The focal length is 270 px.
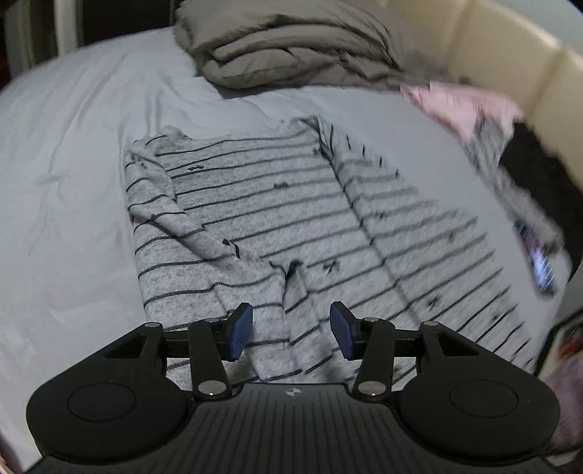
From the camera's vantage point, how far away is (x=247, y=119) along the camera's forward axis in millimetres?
411

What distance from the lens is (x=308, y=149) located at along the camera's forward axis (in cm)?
37.1

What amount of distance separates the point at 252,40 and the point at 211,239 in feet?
1.558

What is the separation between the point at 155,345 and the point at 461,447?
9.0 centimetres

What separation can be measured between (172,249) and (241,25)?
1.750 ft

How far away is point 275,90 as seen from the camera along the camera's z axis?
0.504 m

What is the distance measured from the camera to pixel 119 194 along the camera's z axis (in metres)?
0.260

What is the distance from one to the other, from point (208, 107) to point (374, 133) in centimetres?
30.9

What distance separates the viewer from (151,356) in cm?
7.0

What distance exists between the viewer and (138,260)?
21.9 cm

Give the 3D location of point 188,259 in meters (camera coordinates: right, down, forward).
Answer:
(-0.095, 0.015, 0.228)

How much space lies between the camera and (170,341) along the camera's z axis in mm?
83

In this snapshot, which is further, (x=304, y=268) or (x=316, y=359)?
(x=304, y=268)

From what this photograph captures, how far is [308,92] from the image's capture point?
1.753ft

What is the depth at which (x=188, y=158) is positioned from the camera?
1.007 feet

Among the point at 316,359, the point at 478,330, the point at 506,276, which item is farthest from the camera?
the point at 506,276

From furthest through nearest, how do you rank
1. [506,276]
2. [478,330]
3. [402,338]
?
[506,276]
[478,330]
[402,338]

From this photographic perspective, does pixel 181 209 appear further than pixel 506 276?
No

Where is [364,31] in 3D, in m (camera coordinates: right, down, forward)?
(0.196, -0.597, 0.578)

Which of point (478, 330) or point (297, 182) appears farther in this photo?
point (297, 182)

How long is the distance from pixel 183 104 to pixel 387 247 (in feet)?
1.353

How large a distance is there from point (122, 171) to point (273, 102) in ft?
1.028

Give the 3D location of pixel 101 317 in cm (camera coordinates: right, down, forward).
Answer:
(-16.7, 6.4, 18.2)
